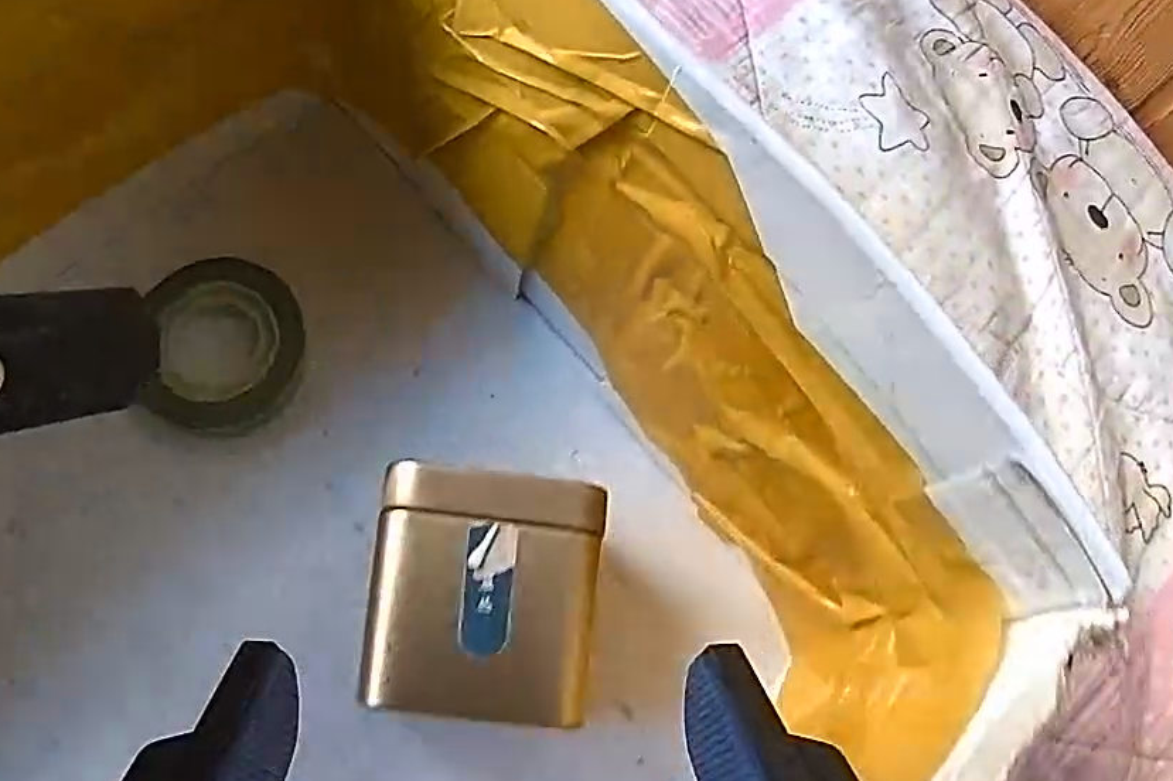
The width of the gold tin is 4.5 centimetres.
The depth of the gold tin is 17.1 centimetres.
